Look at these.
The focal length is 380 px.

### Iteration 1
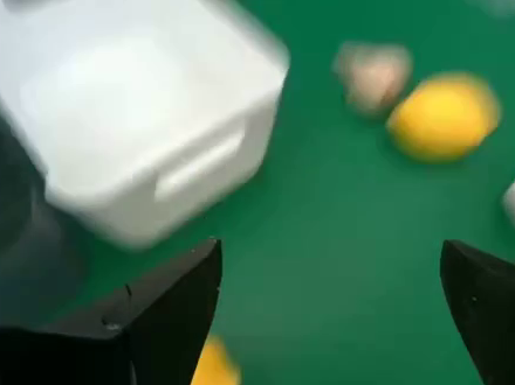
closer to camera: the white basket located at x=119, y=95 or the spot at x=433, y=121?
the white basket located at x=119, y=95
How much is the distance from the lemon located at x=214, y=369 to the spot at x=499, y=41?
36.7 centimetres
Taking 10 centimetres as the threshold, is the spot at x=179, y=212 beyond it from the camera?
yes
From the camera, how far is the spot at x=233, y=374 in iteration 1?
20.1 centimetres
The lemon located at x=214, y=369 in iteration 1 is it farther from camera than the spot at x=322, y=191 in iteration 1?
no

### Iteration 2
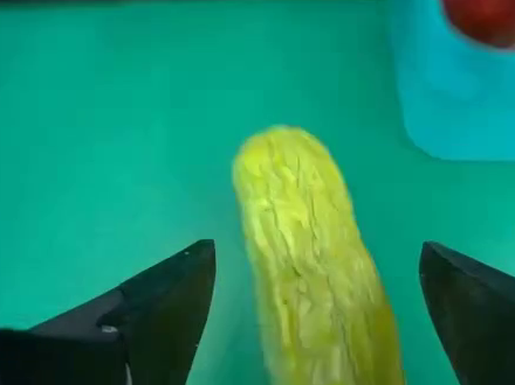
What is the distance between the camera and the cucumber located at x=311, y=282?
10.3 centimetres

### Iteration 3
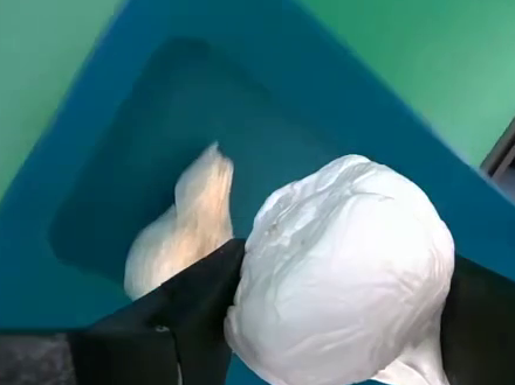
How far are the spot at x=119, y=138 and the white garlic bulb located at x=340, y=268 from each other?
11.8 centimetres
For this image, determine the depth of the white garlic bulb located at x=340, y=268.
7.6 centimetres

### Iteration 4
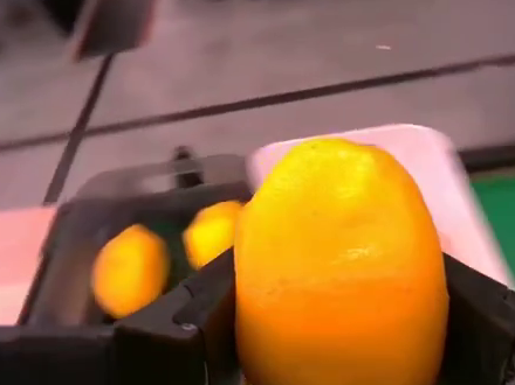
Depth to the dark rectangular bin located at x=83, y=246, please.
32.7 centimetres
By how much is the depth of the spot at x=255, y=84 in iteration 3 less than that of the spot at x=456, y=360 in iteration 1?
4.7 centimetres
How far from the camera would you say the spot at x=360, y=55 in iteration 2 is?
21.5 centimetres
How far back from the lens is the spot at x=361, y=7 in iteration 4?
215.2 centimetres
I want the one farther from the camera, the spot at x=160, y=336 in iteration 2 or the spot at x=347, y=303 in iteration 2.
the spot at x=347, y=303 in iteration 2
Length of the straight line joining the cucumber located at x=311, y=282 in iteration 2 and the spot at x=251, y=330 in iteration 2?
5.3 centimetres
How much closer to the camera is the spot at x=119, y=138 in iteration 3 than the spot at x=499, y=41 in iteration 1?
17.5 centimetres
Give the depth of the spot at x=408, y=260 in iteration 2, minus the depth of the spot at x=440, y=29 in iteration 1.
-18.6 centimetres
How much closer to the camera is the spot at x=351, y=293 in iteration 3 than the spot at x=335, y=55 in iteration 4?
182.9 centimetres
